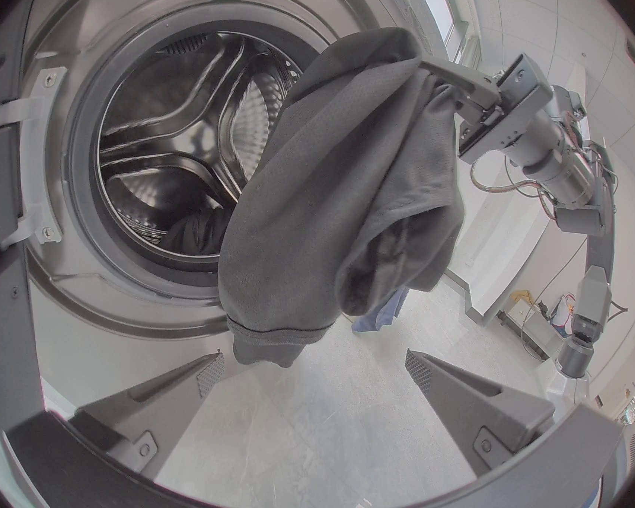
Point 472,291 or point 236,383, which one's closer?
point 236,383
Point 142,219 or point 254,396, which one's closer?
point 142,219
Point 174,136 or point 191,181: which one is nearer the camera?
point 174,136
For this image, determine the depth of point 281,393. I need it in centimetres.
42.1 cm
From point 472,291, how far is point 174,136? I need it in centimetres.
241.8 cm
